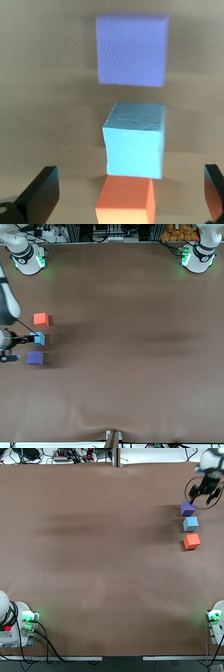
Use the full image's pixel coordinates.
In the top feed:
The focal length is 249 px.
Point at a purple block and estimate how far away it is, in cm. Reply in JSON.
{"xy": [132, 49], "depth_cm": 21.4}
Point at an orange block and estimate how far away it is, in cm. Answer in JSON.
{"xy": [126, 212], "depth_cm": 28.6}
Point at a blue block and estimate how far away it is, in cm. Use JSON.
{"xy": [135, 140], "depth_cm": 24.4}
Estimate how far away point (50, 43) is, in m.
0.287
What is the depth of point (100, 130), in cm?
32.2
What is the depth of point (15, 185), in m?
0.376
